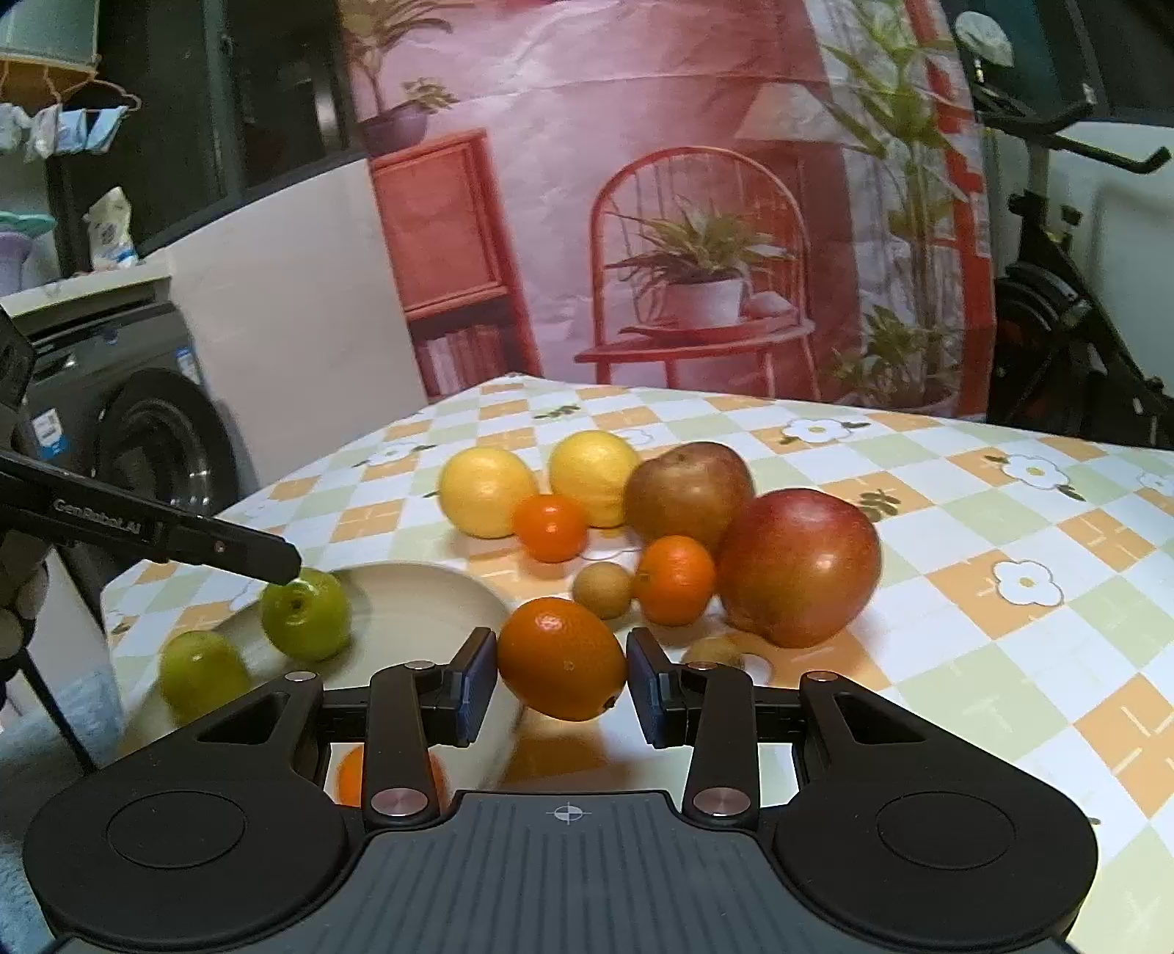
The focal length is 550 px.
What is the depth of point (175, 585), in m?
0.361
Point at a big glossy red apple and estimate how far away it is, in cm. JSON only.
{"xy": [800, 555], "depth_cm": 18.0}
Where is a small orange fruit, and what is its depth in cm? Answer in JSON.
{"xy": [560, 660], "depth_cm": 13.6}
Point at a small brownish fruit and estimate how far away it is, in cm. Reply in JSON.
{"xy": [695, 488], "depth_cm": 23.9}
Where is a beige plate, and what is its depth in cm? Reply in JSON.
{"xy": [409, 610], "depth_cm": 26.1}
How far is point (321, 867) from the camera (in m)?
0.042
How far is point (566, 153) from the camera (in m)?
0.769
